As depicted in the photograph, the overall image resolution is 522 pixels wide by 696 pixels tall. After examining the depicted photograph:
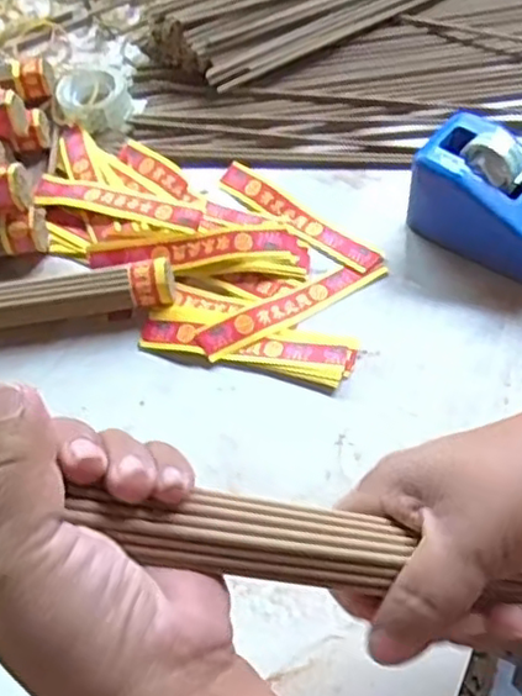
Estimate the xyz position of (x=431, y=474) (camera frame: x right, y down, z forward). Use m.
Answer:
(0.058, 0.043, 0.259)

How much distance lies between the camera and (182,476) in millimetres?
242

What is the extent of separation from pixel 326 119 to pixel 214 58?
0.286ft

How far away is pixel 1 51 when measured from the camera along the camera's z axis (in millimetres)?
613

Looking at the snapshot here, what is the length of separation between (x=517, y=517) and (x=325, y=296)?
233 mm

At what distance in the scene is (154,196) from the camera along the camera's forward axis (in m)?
0.492

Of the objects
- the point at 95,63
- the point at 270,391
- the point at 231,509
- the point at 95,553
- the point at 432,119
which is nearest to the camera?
the point at 95,553

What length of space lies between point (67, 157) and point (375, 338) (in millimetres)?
243

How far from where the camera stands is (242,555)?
9.64 inches

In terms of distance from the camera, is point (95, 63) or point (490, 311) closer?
point (490, 311)

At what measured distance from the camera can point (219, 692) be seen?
22.5 centimetres

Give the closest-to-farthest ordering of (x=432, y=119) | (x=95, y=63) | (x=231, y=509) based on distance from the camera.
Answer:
(x=231, y=509) → (x=432, y=119) → (x=95, y=63)

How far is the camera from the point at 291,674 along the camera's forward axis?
0.336 metres

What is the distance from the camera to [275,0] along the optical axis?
0.574m

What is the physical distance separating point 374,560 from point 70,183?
0.346 meters

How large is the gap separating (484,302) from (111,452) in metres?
0.261

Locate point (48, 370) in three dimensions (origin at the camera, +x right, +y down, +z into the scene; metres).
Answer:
(-0.117, 0.014, 0.445)

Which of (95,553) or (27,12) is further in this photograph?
(27,12)

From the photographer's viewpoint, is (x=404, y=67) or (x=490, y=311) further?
(x=404, y=67)

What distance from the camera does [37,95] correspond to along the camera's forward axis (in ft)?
1.863

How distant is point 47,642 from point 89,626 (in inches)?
0.45

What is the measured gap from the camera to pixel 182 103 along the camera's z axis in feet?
1.811

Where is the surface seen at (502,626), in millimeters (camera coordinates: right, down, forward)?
(82, 95, 252)
